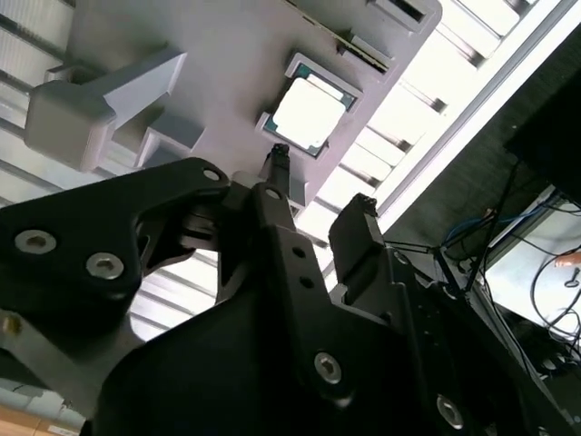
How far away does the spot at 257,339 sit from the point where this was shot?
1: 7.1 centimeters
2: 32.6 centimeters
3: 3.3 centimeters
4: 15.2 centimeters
1: 7.1 centimeters

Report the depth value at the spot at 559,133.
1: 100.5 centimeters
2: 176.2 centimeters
1: 100.5 centimeters

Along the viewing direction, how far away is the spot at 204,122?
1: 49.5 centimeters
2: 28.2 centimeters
2: 28.2 centimeters

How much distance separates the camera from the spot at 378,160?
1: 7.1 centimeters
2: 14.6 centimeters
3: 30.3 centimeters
3: 30.3 centimeters

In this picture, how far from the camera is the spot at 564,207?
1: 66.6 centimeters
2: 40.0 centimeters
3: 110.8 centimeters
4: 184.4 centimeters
3: 110.8 centimeters

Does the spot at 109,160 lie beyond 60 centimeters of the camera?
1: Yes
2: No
2: No

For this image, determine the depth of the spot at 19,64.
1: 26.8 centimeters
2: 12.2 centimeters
1: 26.8 centimeters

